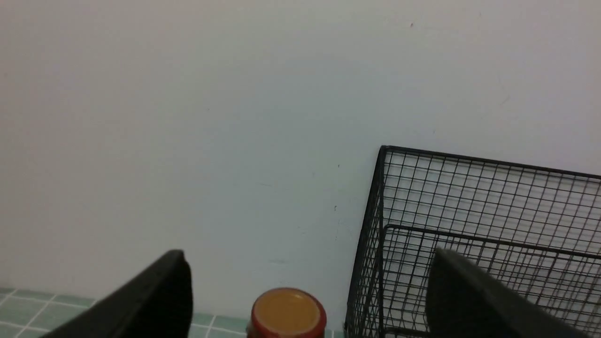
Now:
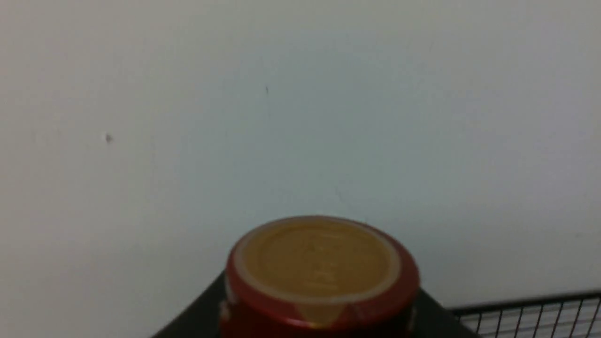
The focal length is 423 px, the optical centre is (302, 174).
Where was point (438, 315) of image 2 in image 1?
on the gripper
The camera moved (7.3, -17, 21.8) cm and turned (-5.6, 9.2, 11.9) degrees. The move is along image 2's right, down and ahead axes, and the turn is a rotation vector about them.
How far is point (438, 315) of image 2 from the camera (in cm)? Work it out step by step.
Same point in image 1: it moves with the camera, so can't triangulate
Depth: about 8.2 cm
